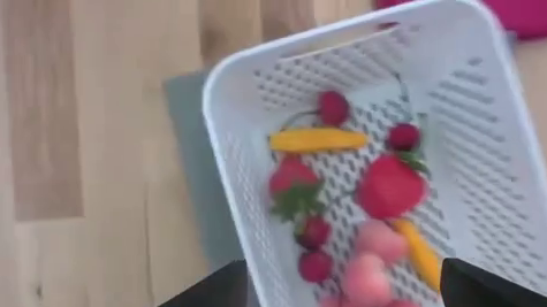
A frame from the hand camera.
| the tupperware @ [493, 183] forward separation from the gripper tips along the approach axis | 11.2 cm |
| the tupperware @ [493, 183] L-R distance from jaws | right: 9.6 cm |
